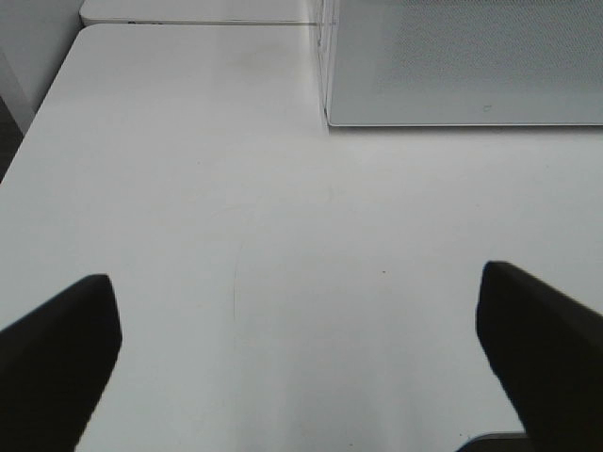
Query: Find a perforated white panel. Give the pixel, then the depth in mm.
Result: not found
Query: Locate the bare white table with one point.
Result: (188, 188)
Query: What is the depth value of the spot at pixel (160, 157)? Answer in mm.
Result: 516 millimetres
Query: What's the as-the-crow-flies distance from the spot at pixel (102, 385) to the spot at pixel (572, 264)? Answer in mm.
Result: 438 millimetres
